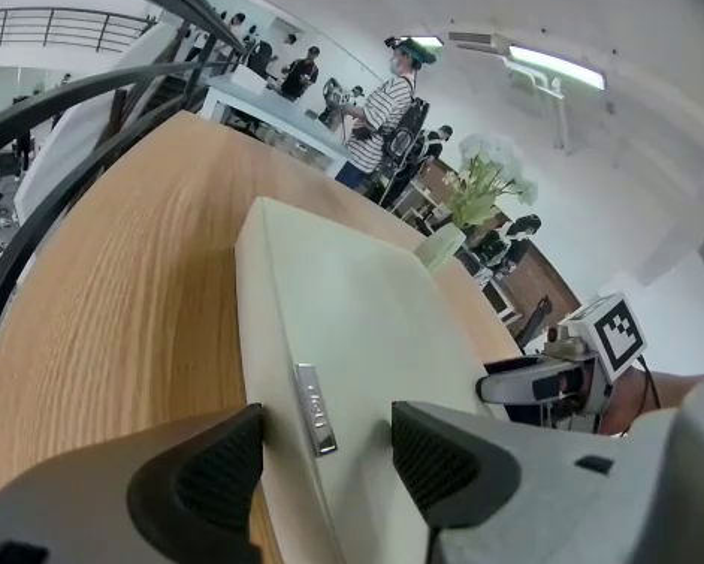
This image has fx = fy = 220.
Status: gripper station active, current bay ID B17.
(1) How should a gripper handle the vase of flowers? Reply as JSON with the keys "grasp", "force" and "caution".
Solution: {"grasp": "hold the vase around its body, not the flowers", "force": "gentle but firm", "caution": "keep it upright and avoid crushing the petals"}
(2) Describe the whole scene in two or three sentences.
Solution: A tilted wide-angle view shows a pale box-like object on a wood-grain table, with gripper jaws in the foreground and another gripper carrying a black-and-white marker at the right. A vase of white flowers stands on the table beyond the box. In the background, several people, one in a striped shirt with a backpack, are in a bright room with white walls and ceiling lights.
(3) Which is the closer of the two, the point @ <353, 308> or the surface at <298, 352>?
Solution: surface at <298, 352>
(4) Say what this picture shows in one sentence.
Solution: A gripper's jaws are open around the edge of a pale box with a metal clasp or label on a wooden table, with people working in the room behind.
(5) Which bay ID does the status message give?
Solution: B17
